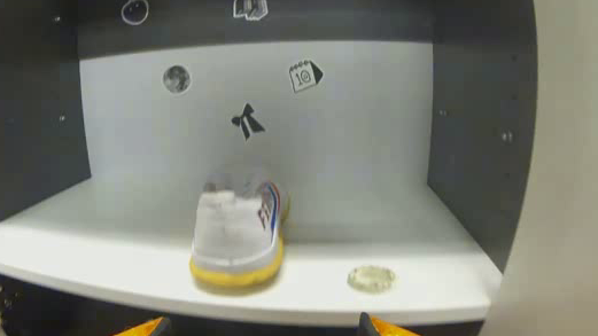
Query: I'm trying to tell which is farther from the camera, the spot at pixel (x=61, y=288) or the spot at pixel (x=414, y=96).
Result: spot at pixel (x=414, y=96)
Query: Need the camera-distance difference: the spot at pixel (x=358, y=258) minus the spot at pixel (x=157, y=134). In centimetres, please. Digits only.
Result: -19.9
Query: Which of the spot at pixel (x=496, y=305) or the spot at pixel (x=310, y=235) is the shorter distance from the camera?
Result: spot at pixel (x=496, y=305)
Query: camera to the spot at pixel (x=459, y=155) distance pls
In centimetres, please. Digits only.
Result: 34.5
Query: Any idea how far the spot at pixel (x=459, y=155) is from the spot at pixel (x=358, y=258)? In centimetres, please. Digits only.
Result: 16.7
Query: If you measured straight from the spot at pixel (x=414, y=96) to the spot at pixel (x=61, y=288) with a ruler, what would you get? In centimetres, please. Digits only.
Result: 43.5
